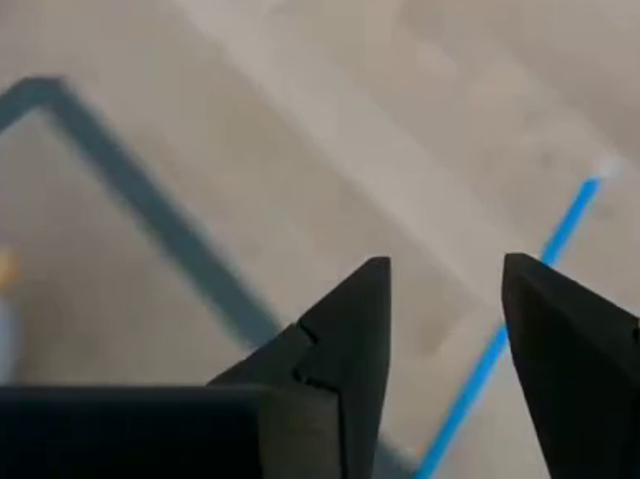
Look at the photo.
Operator: you're the gripper. is the thin blue utensil less than 140 millimetres from your fingertips?
Robot: no
